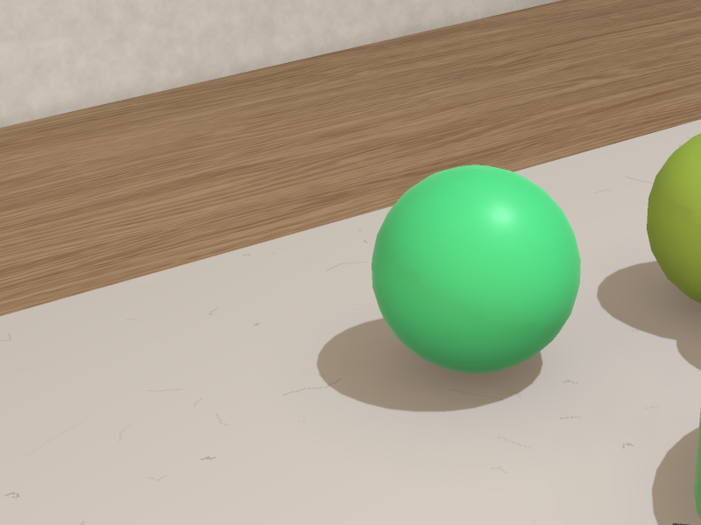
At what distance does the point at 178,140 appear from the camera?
10.058 feet

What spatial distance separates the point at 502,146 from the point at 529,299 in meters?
2.636

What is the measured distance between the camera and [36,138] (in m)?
3.140

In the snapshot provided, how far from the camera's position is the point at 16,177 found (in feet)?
9.358

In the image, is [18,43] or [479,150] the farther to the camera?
[18,43]

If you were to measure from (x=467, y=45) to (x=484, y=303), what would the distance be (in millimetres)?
3687

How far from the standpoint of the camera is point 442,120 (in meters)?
3.120

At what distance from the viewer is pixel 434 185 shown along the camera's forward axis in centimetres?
30.8

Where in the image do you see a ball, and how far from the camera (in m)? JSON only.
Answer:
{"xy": [476, 269], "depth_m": 0.292}

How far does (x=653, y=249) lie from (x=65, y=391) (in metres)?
0.177

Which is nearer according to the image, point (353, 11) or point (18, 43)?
point (18, 43)

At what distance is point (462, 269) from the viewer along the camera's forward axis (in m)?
0.293

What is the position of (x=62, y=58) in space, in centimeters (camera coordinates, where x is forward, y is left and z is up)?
(330.5, 81.3, 57.8)

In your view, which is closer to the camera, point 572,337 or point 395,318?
point 395,318

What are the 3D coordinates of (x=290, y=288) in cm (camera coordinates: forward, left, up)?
(38.3, 2.0, -0.8)

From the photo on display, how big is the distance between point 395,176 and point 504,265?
2446 mm

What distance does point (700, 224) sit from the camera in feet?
1.071

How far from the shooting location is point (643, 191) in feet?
1.473
